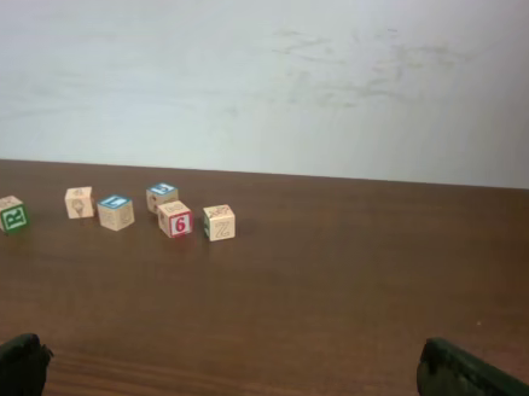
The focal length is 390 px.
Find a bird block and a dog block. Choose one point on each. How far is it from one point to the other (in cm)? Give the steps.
Bird block: at (175, 215), depth ≈ 45.1 cm
Dog block: at (79, 201), depth ≈ 48.8 cm
Gap in the image plane ≈ 12.7 cm
Depth gap = 48.8 - 45.1 = 3.7 cm
Distance = √(gap in the image plane² + depth gap²) = √(12.7² + 3.7²) = 13.2 cm
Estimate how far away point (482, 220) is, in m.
0.505
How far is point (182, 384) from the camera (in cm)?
28.5
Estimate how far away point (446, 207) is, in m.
0.535
